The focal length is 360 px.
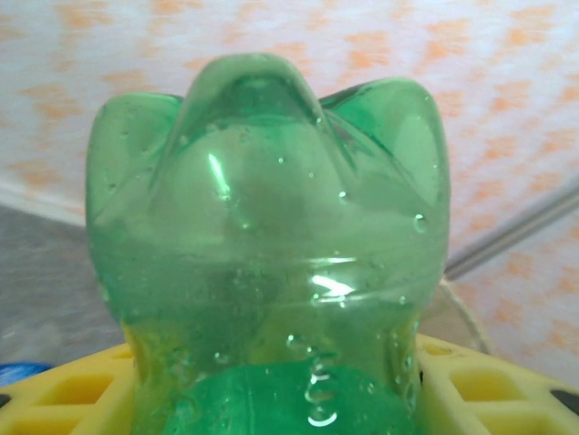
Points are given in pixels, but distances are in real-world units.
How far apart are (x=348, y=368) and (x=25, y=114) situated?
1.690ft

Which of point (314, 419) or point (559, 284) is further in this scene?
point (559, 284)

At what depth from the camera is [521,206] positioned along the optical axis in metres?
0.672

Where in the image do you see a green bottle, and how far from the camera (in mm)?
[272, 245], 69 mm

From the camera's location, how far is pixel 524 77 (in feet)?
1.539

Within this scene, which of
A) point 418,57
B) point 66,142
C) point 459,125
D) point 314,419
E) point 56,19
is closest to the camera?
point 314,419

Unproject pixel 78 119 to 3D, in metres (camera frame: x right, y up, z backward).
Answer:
(-0.263, 0.122, -0.441)

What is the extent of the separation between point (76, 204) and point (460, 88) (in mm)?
575

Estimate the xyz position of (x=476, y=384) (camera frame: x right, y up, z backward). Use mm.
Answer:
(37, -33, -70)

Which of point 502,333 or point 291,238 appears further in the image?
point 502,333

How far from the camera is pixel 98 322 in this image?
45.7cm

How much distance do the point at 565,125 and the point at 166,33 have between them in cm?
56.9

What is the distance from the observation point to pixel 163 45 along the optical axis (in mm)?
389

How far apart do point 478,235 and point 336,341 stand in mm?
763

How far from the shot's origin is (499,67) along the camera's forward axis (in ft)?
1.490

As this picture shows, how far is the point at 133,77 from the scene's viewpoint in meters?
0.412

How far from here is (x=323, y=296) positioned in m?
0.066

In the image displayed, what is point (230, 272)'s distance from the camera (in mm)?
66
